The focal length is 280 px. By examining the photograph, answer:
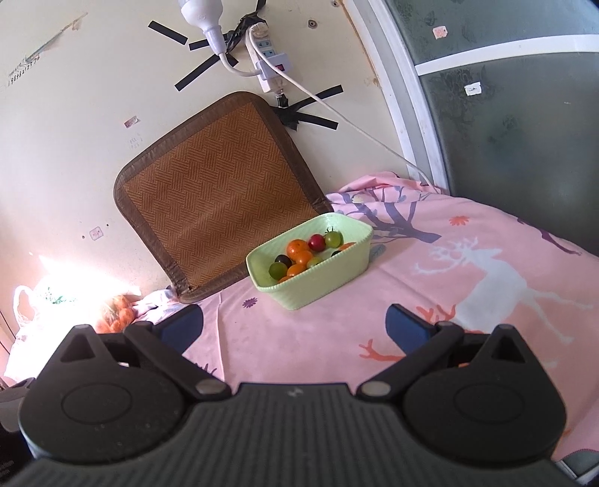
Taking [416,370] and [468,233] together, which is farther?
[468,233]

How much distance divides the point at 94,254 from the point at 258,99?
0.52 m

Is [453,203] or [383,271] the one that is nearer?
[383,271]

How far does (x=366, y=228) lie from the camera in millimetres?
374

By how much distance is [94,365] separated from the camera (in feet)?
0.18

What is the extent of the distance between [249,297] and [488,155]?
0.52m

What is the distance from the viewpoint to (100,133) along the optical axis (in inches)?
18.32

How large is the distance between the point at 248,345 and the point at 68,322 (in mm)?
495

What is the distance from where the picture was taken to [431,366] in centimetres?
6.3

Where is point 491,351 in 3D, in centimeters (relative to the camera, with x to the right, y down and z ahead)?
(5.7, 3.2, 6.1)

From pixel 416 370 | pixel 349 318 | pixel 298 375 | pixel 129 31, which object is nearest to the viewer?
pixel 416 370

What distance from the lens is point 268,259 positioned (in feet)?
1.59

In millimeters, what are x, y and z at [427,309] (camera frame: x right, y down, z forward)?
(141, 72, 266)

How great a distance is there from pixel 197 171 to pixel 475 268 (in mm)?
516

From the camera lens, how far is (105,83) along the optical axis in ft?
1.41

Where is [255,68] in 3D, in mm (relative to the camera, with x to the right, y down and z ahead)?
(-74, -335, 464)

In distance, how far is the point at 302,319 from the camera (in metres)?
0.34

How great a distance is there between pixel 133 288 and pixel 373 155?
0.66m

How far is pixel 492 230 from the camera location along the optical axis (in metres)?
0.32

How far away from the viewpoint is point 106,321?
525 mm

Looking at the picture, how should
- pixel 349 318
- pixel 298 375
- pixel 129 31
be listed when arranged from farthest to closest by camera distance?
pixel 129 31 > pixel 349 318 > pixel 298 375

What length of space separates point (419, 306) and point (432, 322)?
0.03 metres
